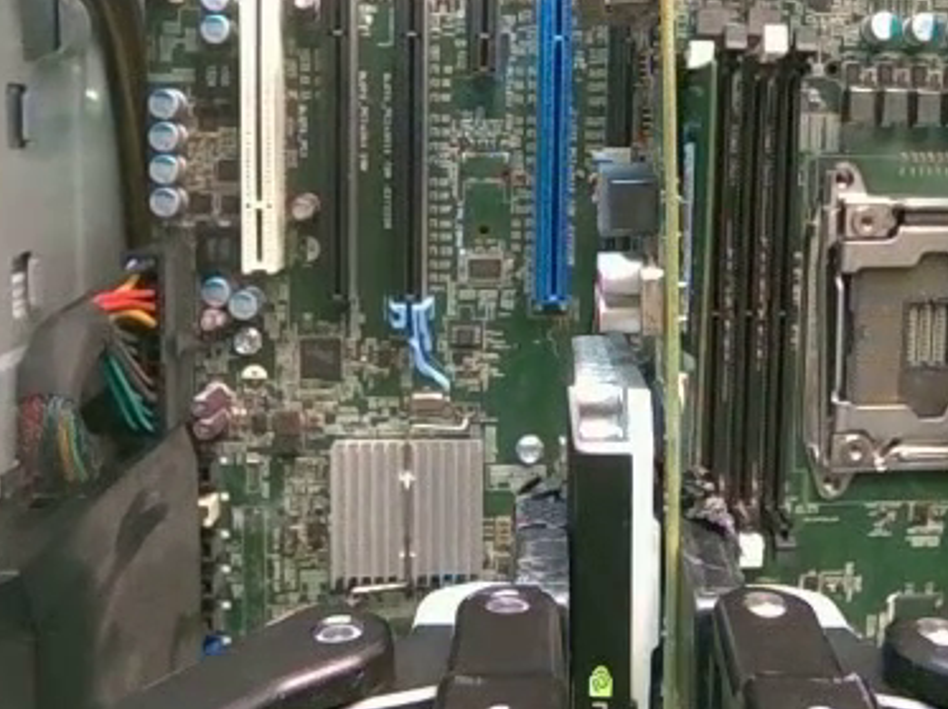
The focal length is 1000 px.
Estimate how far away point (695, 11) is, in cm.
29.2
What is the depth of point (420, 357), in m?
0.281
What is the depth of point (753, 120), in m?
0.293
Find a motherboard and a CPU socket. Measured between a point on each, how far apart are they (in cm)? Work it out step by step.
Motherboard: pixel (941, 41), depth ≈ 29.9 cm
CPU socket: pixel (923, 298), depth ≈ 30.4 cm
Difference in the image plane ≈ 7.7 cm
Depth difference = 30.4 - 29.9 = 0.5 cm
Total distance = √(difference in the image plane² + depth difference²) = √(7.7² + 0.5²) = 7.7 cm
